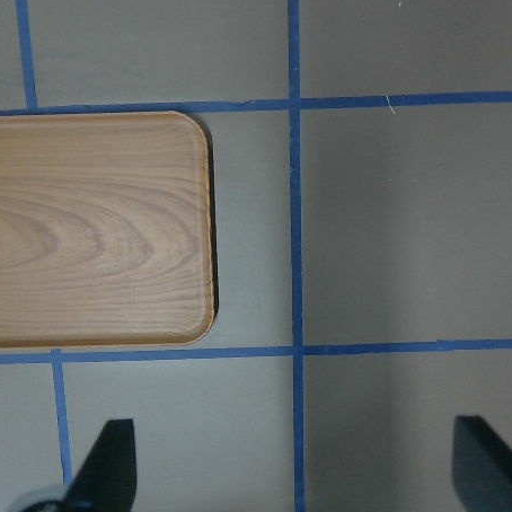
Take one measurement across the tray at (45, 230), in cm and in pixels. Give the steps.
True span ≈ 22.4 cm
Edge pixels: (47, 115), (53, 345)
Span in the image = √((53 − 47)² + (345 − 115)²) = 230 px
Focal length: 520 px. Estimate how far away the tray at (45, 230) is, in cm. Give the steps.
Distance = focal length × true span / span in the image = 520 × 22.4 / 230 = 50.6 cm
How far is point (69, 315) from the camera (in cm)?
51.5
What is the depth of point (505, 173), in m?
0.491
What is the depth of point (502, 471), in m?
0.118
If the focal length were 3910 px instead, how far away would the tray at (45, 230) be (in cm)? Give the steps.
Distance = focal length × true span / span in the image = 3910 × 22.4 / 230 = 380.8 cm
